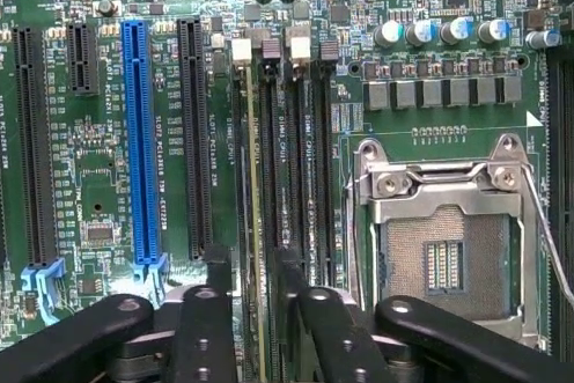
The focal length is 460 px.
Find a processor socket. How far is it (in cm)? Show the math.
Pixel: (442, 249)
Endpoints: (353, 239), (536, 239)
Size in pixels = 536 - 353 = 183 px
Real size ≈ 7.4 cm
Depth = focal length · real size / size in pixels = 460 · 7.4 / 183 = 18.6 cm
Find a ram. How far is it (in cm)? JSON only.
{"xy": [254, 179], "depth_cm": 17.2}
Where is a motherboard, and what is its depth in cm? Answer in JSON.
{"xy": [101, 179], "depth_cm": 17.7}
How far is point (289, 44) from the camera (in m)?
0.17
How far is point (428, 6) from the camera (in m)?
0.18
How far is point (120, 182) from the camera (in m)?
0.18
